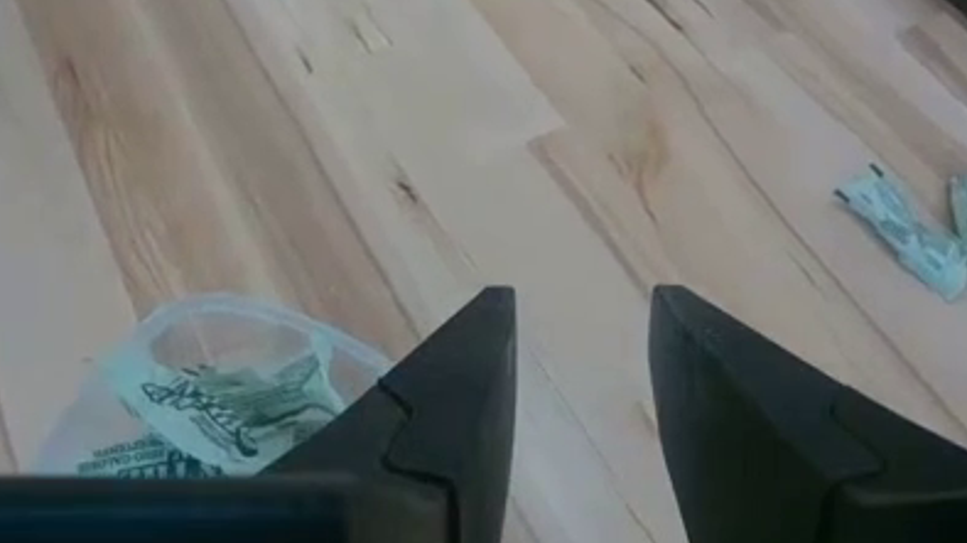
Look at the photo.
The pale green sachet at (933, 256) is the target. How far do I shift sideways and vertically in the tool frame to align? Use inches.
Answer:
right by 6.1 inches, then down by 3.2 inches
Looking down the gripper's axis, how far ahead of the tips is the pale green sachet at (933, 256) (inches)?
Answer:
7.3 inches
